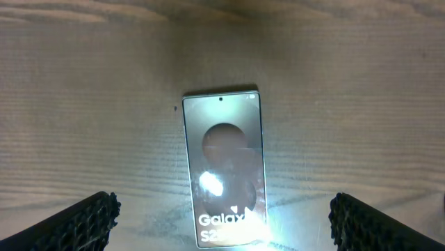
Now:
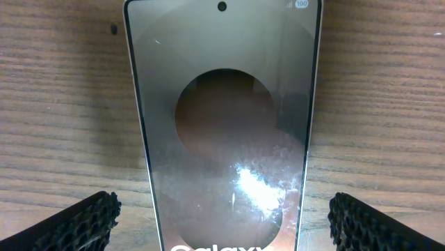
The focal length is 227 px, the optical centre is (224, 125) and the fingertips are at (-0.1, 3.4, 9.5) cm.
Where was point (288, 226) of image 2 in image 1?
[260, 200]
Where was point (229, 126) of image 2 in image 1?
[226, 148]
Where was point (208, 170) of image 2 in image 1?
[217, 170]
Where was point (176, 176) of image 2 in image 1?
[203, 174]
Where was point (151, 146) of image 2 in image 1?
[192, 159]
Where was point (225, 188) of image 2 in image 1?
[226, 180]
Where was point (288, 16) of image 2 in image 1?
[247, 101]
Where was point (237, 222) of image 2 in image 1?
[233, 199]
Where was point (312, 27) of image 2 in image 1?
[257, 105]
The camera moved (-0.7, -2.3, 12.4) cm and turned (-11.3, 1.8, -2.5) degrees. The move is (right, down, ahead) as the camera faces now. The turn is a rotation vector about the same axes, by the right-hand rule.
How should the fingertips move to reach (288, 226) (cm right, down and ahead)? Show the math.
Match in image 1: (260, 200)
Lens distortion: small
Corrected for the turn = (260, 200) rotated by (11.3, -1.8, 2.5) degrees = (249, 154)
Parallax in y = 154 - 226 = -72 px
Pixels from centre = 154 - 125 = 29 px
Depth = (focal length * move down - pixels from centre * move ahead) / parallax = (227 * (-2.3) - 29 * 12.4) / (-72) = (-522.1 - 359.6) / (-72) = -881.7 / (-72) = 12.2 cm
Right of the camera = (x - centre x) * depth / focal length = (288 - 224) * 12.2 / 227 = 3.4 cm
Down from the camera = (y - centre y) * depth / focal length = (226 - 125) * 12.2 / 227 = 5.4 cm
Offset = (right, down, depth) - fingertips = (3.4, 5.4, 12.2) - (-0.1, 3.4, 9.5) = (3.5, 2.0, 2.7) cm
Between the fingers? no
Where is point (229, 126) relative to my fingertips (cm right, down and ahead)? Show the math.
Match in image 1: (226, 148)
Lens distortion: small
Corrected for the turn = (226, 148) rotated by (11.3, -1.8, 2.5) degrees = (219, 103)
Parallax in y = 103 - 126 = -23 px
Pixels from centre = 103 - 125 = -22 px
Depth = (focal length * move down - pixels from centre * move ahead) / parallax = (227 * (-2.3) - (-22) * 12.4) / (-23) = (-522.1 - (-272.8)) / (-23) = -249.3 / (-23) = 10.8 cm
Right of the camera = (x - centre x) * depth / focal length = (229 - 224) * 10.8 / 227 = 0.2 cm
Down from the camera = (y - centre y) * depth / focal length = (126 - 125) * 10.8 / 227 = 0.0 cm
Offset = (right, down, depth) - fingertips = (0.2, 0.0, 10.8) - (-0.1, 3.4, 9.5) = (0.3, -3.4, 1.3) cm
Between the fingers? no
